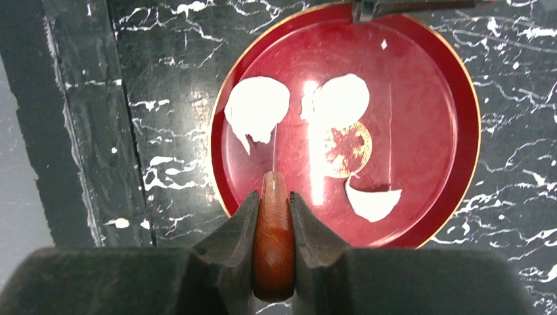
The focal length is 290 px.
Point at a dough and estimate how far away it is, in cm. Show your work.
Location: (256, 105)
Endpoints: (237, 138), (272, 79)
Apparent span = sqrt((272 - 237)^2 + (138 - 79)^2) = 69 px
True span: about 7.7 cm
Depth = focal length * true span / apparent span = 290 * 7.7 / 69 = 32.4 cm
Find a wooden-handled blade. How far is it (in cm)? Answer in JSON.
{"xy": [274, 239], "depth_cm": 9.9}
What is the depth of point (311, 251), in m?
0.07
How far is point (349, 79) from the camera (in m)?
0.31
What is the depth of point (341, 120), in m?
0.33
